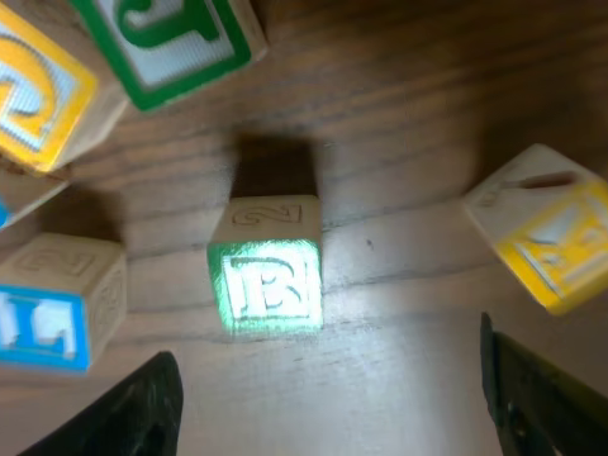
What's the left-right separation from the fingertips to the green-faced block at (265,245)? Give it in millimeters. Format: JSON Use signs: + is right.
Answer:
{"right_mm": -14}
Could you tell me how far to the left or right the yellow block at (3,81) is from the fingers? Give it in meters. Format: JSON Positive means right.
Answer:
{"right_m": -0.070}
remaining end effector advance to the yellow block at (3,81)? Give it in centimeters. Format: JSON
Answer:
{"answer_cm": 2.3}
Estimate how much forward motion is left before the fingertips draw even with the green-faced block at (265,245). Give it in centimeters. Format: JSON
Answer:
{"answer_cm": 2.6}
